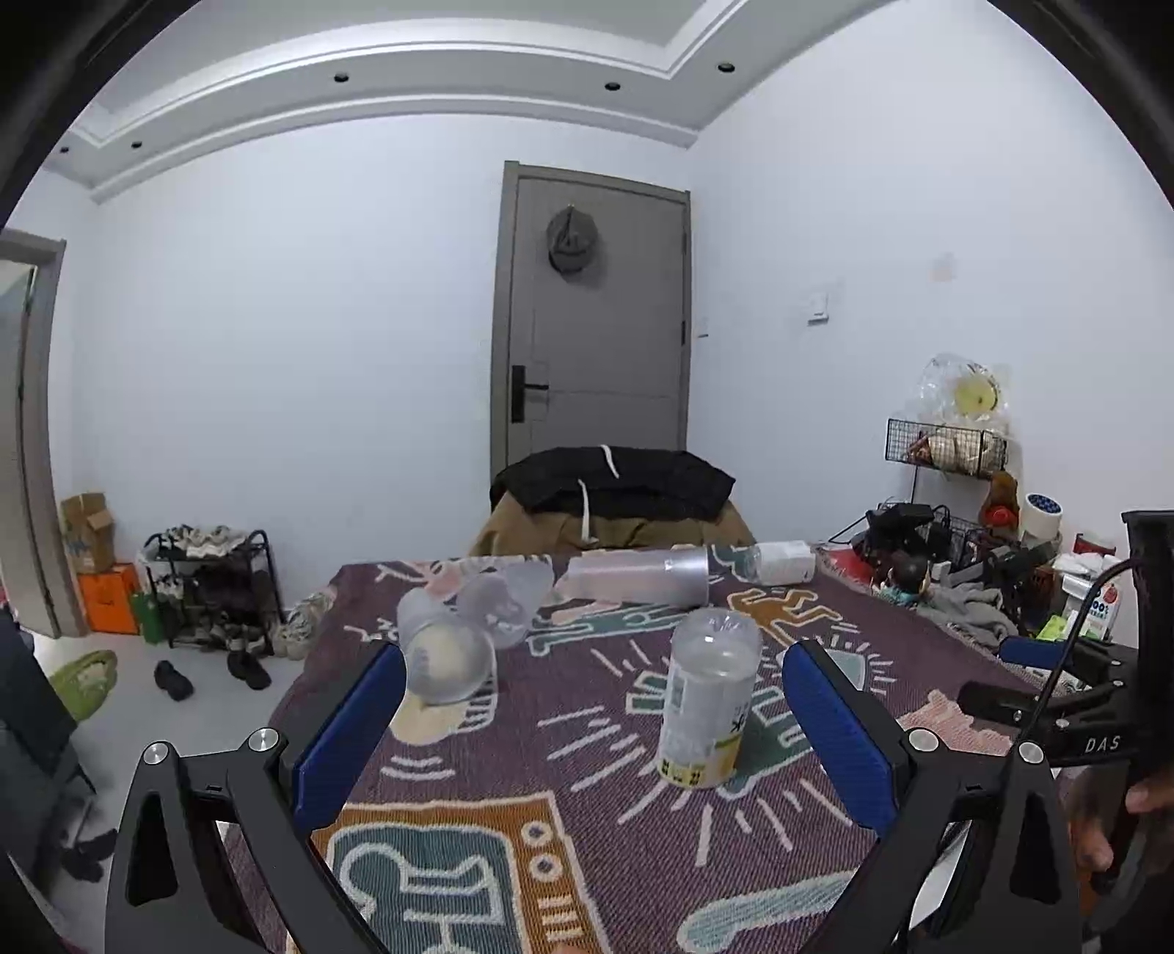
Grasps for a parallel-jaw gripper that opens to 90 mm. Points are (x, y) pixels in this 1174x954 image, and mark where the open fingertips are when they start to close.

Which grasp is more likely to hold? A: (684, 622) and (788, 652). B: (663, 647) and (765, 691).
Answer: B

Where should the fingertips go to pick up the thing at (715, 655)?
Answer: [[655, 655], [773, 674]]

